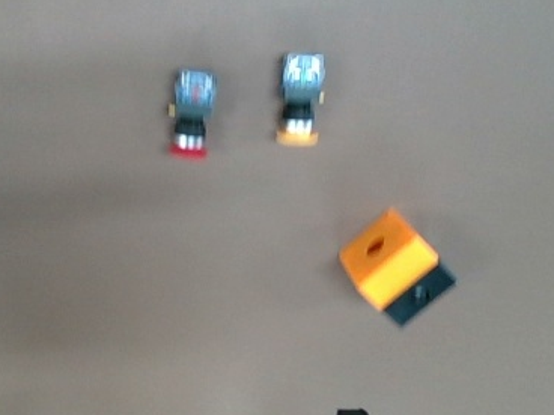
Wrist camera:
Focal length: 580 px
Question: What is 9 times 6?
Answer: 54

Question: What distance is there between the point at (38, 59) and the point near (300, 95), in cm?
Answer: 23.9

Question: Depth reading at the point near (300, 95), in cm?
Answer: 52.5

Question: Camera-to-point at (107, 289) range, in cm?
Answer: 59.1

Question: Estimate the camera's range to the point at (59, 304). Answer in cm.
Answer: 59.0

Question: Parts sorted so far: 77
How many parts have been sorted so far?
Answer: 77 parts

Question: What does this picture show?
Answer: It shows two small multicoloured parts and an orange block with a dark piece attached, all lying on a plain grey-brown surface.

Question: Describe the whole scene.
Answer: A blurry view looks down on a plain grey-brown surface. Two small parts with blue-grey tops, dark middles and coloured ends, one red and one yellow-orange, lie near the top. Lower down on the right is a tilted orange block with a round hole and a dark piece attached to one side.

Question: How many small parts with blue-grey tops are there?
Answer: There are two of them.

